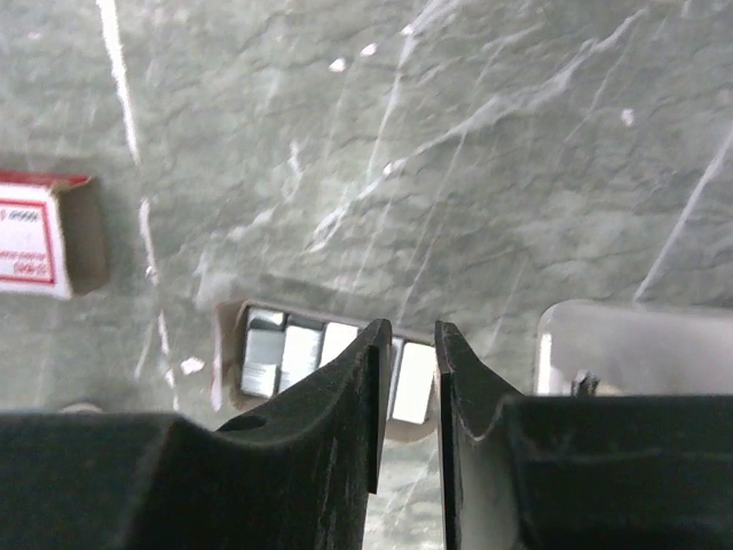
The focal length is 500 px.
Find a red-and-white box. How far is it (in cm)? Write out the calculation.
Pixel: (20, 220)
Endpoints: (18, 293), (26, 173)
Span in the image = sqrt((26 - 18)^2 + (293 - 173)^2) = 120 px
Real span ≈ 3.9 cm
Distance = focal length * real span / span in the image = 500 * 3.9 / 120 = 16.2 cm
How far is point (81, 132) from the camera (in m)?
0.162
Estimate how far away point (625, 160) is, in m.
0.164
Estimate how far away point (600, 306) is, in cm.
16.3
